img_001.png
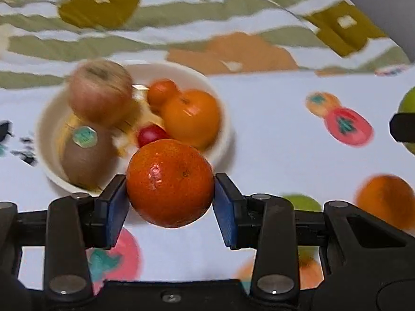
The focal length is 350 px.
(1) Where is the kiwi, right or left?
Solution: Left
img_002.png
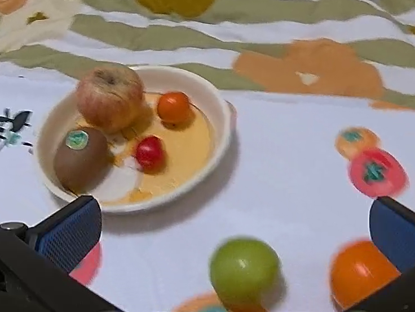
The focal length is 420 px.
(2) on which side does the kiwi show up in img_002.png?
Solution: Left
